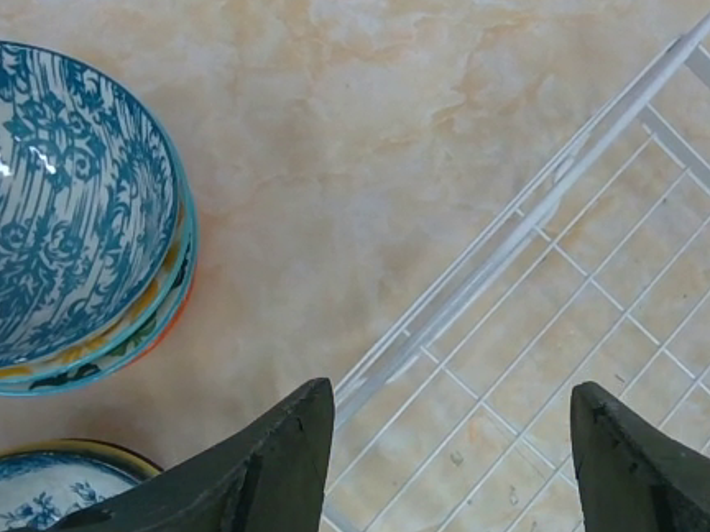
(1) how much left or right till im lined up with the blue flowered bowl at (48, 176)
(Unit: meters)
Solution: Left by 0.160 meters
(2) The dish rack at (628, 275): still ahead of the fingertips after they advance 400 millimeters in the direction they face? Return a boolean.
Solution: False
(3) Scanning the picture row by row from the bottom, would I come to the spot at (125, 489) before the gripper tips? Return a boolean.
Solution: True
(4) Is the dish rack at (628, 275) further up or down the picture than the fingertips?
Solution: Up
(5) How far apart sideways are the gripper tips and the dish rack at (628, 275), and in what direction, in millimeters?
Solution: Right by 103 millimeters
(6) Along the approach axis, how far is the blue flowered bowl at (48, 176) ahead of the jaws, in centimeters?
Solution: 12.1 centimeters
